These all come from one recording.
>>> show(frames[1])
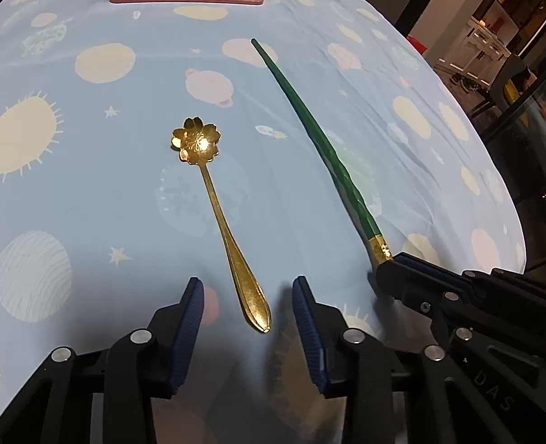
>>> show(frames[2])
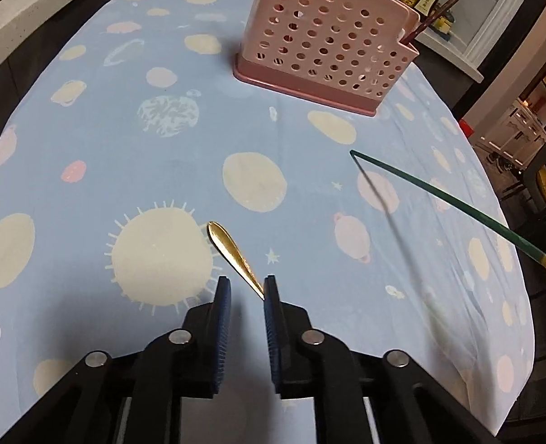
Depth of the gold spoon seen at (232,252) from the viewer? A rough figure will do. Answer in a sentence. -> The gold spoon seen at (232,252) sits 7 in from the camera.
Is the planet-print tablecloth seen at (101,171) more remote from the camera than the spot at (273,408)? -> Yes.
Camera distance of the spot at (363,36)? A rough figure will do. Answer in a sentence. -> By my estimate, the spot at (363,36) is 8 in from the camera.
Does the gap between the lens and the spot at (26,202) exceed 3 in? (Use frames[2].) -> Yes.
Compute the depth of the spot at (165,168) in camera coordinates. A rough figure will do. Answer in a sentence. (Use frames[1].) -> In camera coordinates, the spot at (165,168) has a depth of 6 in.
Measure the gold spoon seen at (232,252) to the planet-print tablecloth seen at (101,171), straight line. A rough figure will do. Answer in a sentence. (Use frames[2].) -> Taking depth into account, the gold spoon seen at (232,252) and the planet-print tablecloth seen at (101,171) are 4 in apart.
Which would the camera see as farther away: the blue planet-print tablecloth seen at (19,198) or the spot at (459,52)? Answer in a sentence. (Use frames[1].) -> Measured from the camera, the farther of the blue planet-print tablecloth seen at (19,198) and the spot at (459,52) is the spot at (459,52).
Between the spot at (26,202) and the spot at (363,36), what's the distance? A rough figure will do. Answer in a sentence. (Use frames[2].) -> Going straight from the spot at (26,202) to the spot at (363,36) covers 12 in.
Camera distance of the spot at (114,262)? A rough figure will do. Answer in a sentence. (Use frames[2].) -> The range from the camera to the spot at (114,262) is 5 in.
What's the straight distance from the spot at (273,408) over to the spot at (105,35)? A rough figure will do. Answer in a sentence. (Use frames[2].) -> The estimated distance from the spot at (105,35) to the spot at (273,408) is 16 in.
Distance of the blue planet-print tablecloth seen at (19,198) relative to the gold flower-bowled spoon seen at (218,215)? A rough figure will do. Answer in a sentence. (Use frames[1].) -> The distance from the gold flower-bowled spoon seen at (218,215) to the blue planet-print tablecloth seen at (19,198) is 5 in.
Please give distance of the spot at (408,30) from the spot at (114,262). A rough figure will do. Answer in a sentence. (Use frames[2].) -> The Euclidean distance from the spot at (408,30) to the spot at (114,262) measures 15 in.
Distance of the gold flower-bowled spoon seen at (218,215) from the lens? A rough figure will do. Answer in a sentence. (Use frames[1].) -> The distance between the lens and the gold flower-bowled spoon seen at (218,215) is 6 in.
